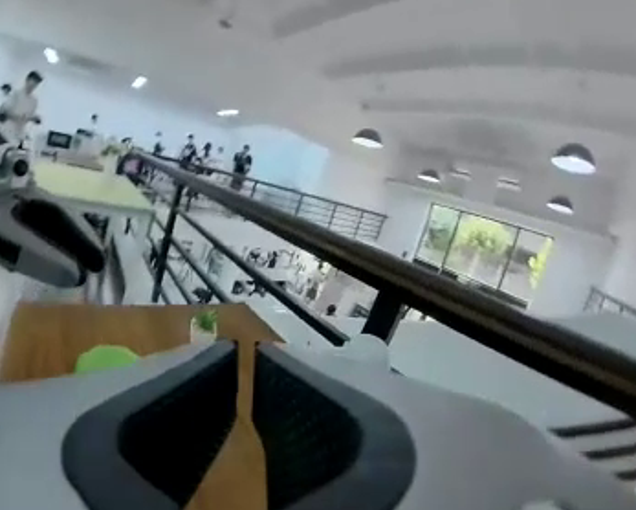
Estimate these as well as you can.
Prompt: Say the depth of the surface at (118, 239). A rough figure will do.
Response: 236 cm

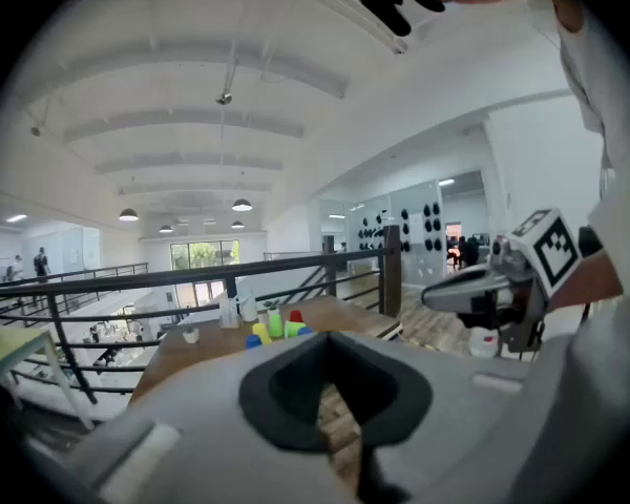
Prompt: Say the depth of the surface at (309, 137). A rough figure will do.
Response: 296 cm

